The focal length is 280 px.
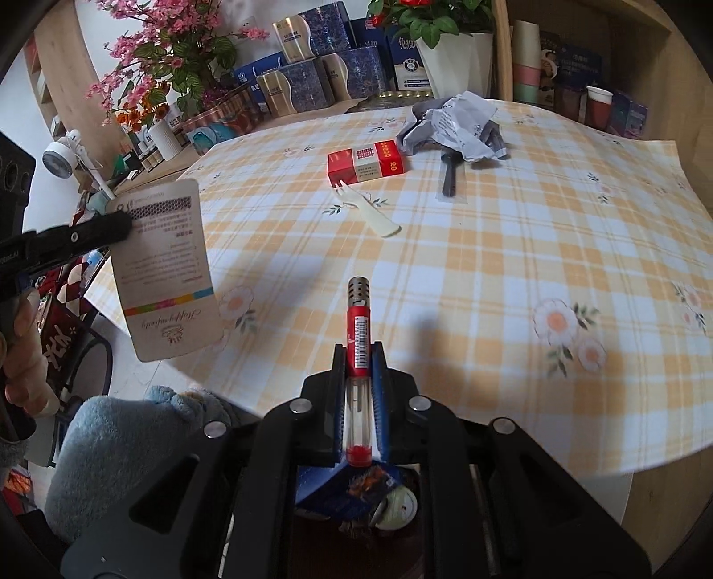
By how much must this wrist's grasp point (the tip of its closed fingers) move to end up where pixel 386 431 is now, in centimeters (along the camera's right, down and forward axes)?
(0.8, 0.6, -5.7)

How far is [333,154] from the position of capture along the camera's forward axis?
32.6 cm

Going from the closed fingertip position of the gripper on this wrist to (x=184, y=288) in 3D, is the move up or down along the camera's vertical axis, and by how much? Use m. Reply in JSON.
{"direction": "up", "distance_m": 0.035}

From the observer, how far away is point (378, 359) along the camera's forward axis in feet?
0.348

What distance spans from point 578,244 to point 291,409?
263 millimetres

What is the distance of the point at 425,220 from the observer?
0.248m

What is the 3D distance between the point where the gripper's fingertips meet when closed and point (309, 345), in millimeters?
75

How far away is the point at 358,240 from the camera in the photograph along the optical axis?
0.249m

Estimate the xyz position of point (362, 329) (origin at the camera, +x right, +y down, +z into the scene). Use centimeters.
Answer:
(0.2, 1.8, 11.5)

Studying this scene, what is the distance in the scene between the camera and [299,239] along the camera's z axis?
27.0 cm

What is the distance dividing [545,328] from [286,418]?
0.177m

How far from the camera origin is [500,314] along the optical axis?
6.90 inches

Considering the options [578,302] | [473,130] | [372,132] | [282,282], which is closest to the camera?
[578,302]

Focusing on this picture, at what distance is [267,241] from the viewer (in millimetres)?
281

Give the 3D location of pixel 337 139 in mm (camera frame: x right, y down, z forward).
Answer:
(-32, -248, 418)

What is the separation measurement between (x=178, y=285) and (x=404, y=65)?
809mm

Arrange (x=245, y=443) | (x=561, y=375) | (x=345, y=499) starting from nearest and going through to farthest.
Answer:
(x=245, y=443) < (x=561, y=375) < (x=345, y=499)

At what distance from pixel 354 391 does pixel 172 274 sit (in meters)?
0.129

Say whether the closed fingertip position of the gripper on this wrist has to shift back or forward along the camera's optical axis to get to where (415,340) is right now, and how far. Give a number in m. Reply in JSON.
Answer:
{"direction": "forward", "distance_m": 0.050}

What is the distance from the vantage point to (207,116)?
617 millimetres

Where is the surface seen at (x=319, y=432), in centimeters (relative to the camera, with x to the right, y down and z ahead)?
(-1.1, 4.2, 7.1)

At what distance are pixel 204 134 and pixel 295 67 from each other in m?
0.350

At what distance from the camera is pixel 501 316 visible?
0.569 feet

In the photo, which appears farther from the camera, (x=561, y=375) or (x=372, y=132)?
(x=372, y=132)

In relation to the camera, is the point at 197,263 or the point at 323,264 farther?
the point at 323,264

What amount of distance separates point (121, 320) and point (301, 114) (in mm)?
720

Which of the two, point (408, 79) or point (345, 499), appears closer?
point (345, 499)
